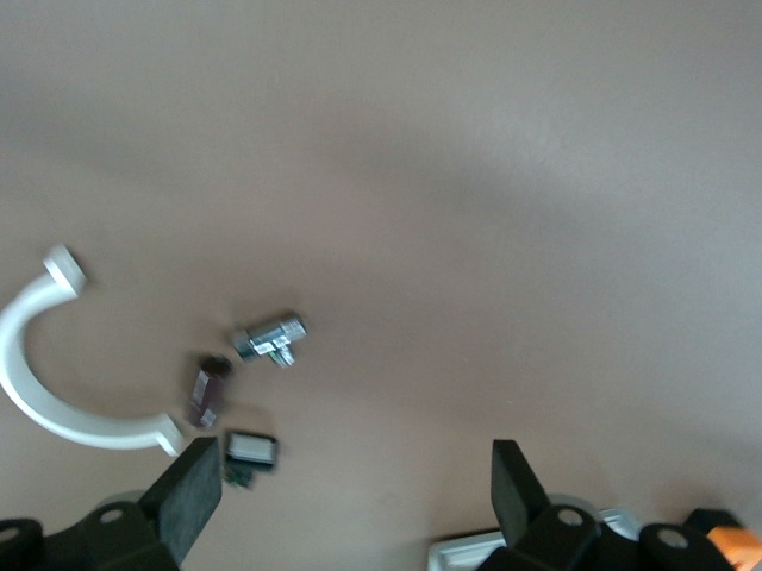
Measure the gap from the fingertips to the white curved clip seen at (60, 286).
288 millimeters away.
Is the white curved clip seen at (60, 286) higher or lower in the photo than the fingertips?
In the photo, the white curved clip seen at (60, 286) appears higher than the fingertips.
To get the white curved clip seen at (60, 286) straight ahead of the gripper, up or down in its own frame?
Move up.
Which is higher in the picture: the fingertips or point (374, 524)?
In the picture, the fingertips appear higher than point (374, 524).
